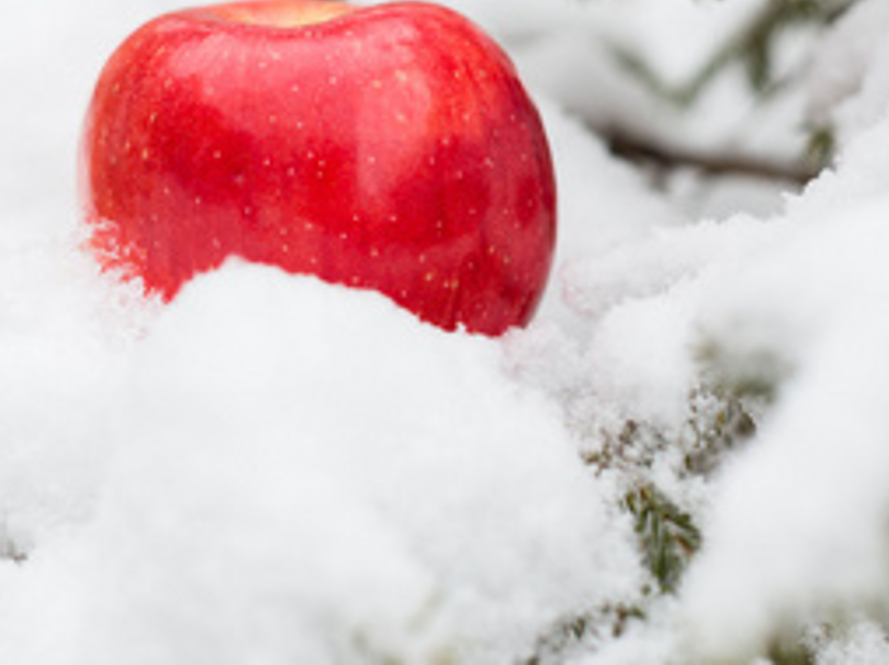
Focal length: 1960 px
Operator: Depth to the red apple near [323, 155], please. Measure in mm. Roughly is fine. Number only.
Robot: 318
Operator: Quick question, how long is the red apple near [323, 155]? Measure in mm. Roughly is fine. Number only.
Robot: 78
